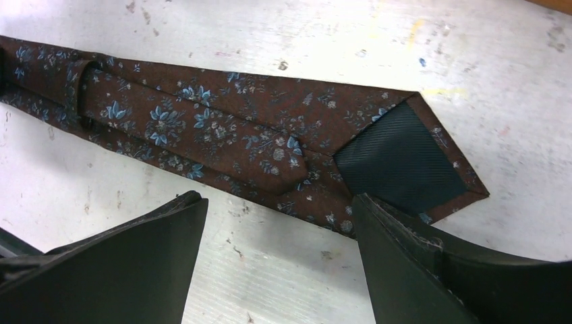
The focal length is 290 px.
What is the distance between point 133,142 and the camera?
202 millimetres

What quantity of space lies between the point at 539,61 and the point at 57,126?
301mm

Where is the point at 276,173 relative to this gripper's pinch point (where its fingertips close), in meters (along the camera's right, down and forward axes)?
(-0.001, -0.012, 0.009)

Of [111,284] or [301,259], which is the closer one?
[111,284]

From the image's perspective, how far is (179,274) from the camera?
115 millimetres

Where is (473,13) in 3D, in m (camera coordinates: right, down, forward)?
(0.085, -0.066, 0.130)

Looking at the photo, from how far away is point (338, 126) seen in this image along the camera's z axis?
0.500 feet

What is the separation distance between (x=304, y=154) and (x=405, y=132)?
5.2 cm

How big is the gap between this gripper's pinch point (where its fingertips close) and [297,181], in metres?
0.01

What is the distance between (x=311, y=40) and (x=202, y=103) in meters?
0.07

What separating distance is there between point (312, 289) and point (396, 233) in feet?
0.30

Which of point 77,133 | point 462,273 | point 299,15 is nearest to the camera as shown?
point 462,273

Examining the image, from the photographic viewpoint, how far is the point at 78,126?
0.21 meters

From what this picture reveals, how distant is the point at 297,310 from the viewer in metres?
0.17

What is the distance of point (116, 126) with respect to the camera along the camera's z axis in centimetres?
19.5

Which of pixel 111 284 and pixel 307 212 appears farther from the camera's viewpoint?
pixel 307 212

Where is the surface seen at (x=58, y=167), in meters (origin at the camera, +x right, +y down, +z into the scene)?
(-0.189, 0.005, 0.242)

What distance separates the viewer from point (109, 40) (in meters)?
0.21

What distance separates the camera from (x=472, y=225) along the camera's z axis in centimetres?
13.6

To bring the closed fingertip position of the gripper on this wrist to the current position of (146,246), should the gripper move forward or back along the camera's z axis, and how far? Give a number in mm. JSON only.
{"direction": "back", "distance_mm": 62}

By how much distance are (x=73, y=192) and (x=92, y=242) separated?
205 mm

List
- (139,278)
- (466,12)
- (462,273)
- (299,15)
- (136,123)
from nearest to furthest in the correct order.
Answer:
(462,273), (139,278), (466,12), (299,15), (136,123)

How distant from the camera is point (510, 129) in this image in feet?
0.42

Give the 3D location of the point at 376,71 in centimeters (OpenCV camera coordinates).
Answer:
(4.6, -4.5, 14.7)

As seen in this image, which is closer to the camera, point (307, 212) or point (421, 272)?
point (421, 272)

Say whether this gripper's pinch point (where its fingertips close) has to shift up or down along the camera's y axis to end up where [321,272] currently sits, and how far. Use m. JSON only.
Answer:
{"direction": "down", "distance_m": 0.044}
